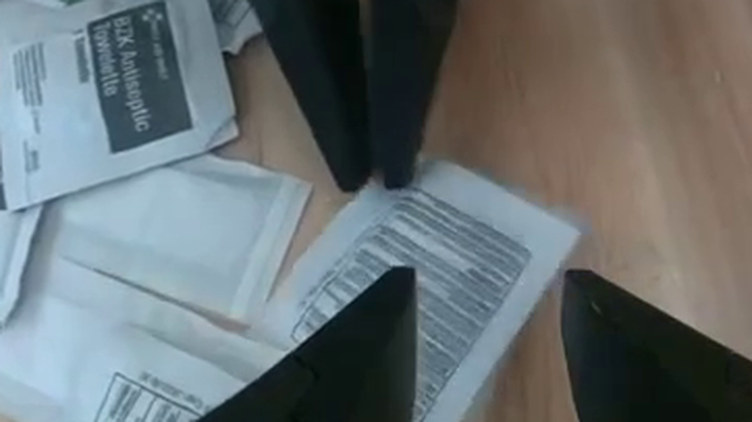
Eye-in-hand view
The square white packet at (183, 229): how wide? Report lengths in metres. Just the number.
0.031

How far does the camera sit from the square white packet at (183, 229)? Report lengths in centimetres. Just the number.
15.1

